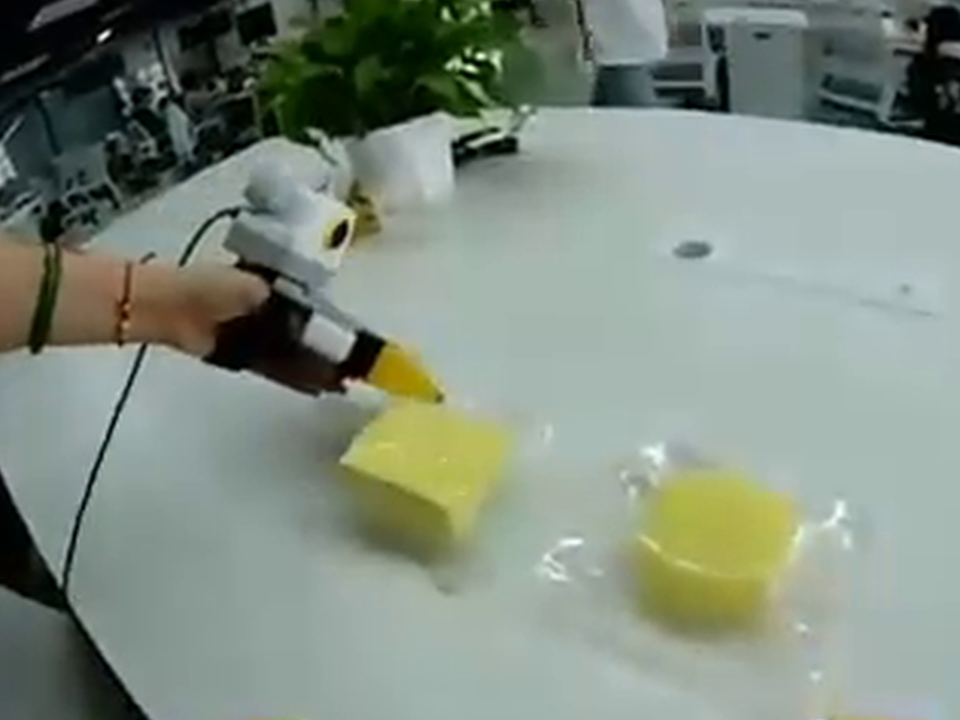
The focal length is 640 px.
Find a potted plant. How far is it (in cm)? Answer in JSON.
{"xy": [396, 65], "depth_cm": 69.2}
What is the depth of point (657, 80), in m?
2.901
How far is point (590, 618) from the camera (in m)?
0.323
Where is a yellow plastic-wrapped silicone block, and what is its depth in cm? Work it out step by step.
Location: (715, 530)
Edge pixels: (636, 549), (794, 549)
Span in pixels = 794 − 636 = 158 px
Physical span ≈ 7.7 cm
Distance = focal length × physical span ÷ span in pixels = 640 × 7.7 ÷ 158 = 31.2 cm
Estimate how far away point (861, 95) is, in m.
2.418
